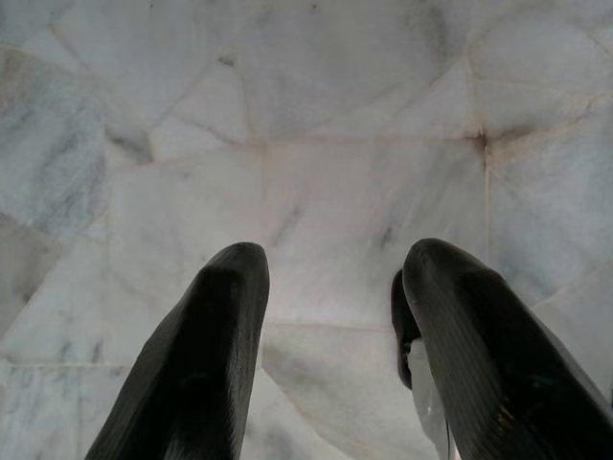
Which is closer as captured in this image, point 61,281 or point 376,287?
point 376,287

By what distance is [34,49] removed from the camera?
2.770 ft

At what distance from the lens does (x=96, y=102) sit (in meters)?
0.80

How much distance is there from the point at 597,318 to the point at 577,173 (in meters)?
0.23

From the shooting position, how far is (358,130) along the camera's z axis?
2.202 ft

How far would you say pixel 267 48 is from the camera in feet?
2.31

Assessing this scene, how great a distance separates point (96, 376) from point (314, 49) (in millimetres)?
761

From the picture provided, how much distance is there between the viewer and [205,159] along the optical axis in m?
0.73

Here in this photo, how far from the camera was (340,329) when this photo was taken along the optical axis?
26.76 inches

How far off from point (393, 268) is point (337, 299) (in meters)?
0.11

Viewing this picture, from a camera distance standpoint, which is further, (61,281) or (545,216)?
(61,281)

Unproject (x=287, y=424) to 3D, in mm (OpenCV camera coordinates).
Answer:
(-39, 349, 703)

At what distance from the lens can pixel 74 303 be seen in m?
0.79

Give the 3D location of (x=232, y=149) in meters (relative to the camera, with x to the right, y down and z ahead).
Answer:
(-0.143, -0.151, 0.718)

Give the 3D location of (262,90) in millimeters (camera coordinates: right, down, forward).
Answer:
(-85, -255, 706)

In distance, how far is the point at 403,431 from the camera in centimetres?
66.0

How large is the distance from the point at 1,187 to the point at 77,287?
287mm

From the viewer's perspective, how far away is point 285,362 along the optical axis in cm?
70.1

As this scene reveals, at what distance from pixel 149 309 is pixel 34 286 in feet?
0.90

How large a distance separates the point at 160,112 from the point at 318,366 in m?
0.57
